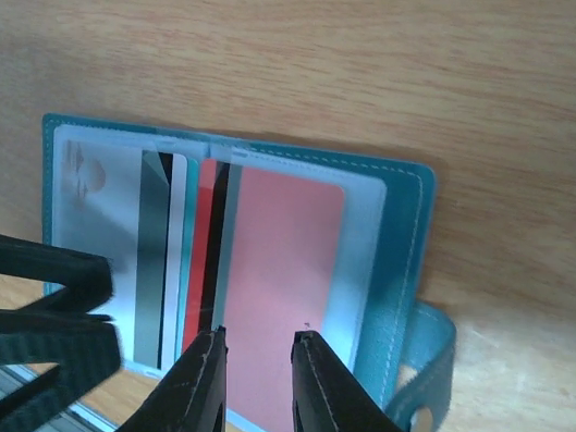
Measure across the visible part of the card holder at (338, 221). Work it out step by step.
Actual size ≈ 9.2 cm
Edges: (228, 403), (261, 142)
Size in the image = sqrt((261 - 228)^2 + (403 - 142)^2) = 263 px
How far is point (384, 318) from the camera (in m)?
0.125
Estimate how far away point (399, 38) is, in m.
0.122
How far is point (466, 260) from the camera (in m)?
0.122
